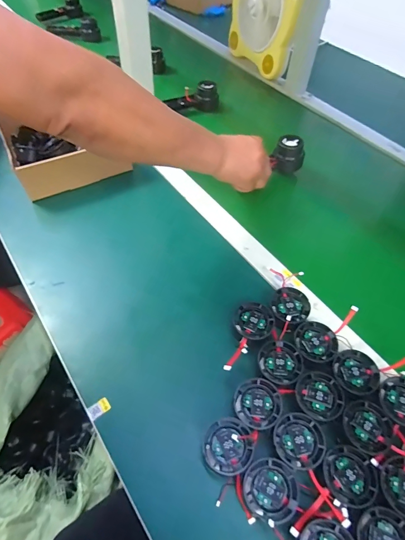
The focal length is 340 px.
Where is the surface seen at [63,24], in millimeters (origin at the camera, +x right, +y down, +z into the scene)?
(-417, -738, 1017)

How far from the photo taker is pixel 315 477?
1.109 ft

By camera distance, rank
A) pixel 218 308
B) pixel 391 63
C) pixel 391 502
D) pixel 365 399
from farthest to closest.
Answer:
pixel 391 63
pixel 218 308
pixel 365 399
pixel 391 502

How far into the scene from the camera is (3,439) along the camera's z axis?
779 millimetres

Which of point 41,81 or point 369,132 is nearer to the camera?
point 41,81

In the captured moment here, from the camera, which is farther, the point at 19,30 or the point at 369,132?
the point at 369,132

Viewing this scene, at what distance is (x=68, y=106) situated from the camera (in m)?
0.318

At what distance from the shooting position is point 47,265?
0.523 m

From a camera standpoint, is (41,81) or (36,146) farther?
(36,146)

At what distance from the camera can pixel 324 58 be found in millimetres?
1028

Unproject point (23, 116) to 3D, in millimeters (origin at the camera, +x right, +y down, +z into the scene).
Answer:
(-162, -139, 306)

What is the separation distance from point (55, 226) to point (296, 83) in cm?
68.0

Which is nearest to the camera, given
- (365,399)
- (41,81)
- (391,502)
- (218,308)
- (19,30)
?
(19,30)

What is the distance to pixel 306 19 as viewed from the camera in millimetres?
753

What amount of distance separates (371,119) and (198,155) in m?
0.793

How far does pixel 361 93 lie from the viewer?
0.999 metres

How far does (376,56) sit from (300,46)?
1339mm

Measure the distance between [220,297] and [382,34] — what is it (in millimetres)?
1961

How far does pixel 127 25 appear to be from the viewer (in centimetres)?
51.4

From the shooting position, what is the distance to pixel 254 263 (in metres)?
0.529

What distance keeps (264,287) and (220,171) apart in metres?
0.185

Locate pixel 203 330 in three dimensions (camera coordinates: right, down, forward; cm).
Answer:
(0.1, 8.4, 46.9)

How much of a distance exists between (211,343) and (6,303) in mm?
846
